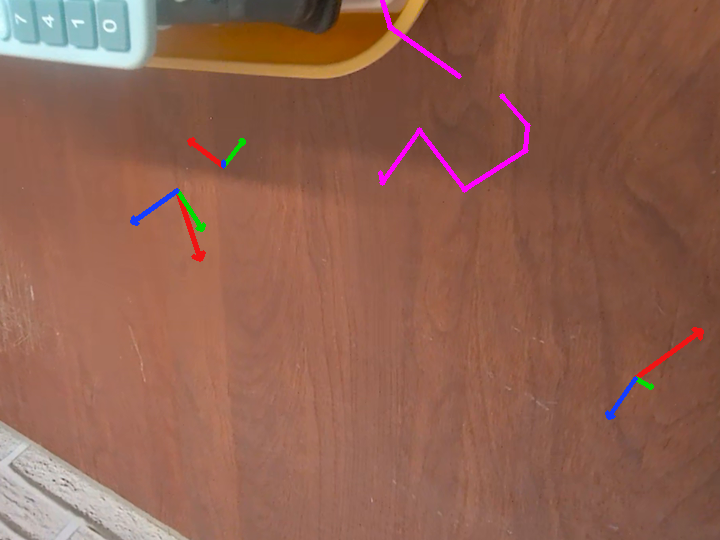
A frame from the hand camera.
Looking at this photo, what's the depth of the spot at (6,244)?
47.7 centimetres
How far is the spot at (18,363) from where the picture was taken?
55.0 centimetres
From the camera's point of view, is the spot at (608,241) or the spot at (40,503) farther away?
The spot at (40,503)
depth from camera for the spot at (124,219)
39.9 centimetres
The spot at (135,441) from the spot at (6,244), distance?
22.5 centimetres
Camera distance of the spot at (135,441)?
50.6 centimetres
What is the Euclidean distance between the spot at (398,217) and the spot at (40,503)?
54.1 centimetres
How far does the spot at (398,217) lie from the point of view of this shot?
31.6 centimetres
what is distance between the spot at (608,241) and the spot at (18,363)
57.2 centimetres
